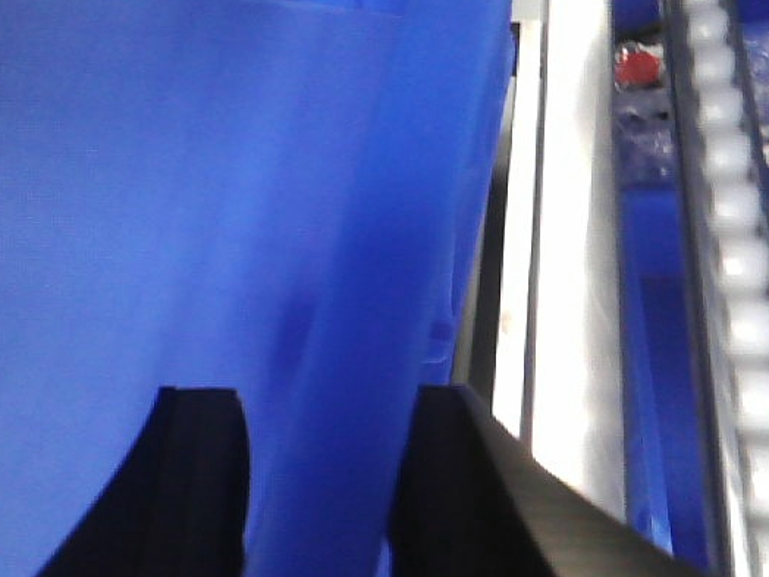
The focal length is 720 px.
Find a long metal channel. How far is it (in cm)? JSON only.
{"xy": [576, 348], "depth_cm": 31.2}
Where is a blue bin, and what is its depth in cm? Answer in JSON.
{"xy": [178, 147], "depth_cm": 30.1}
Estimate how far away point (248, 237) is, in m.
0.282
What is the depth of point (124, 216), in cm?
29.0
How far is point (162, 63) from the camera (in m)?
0.316
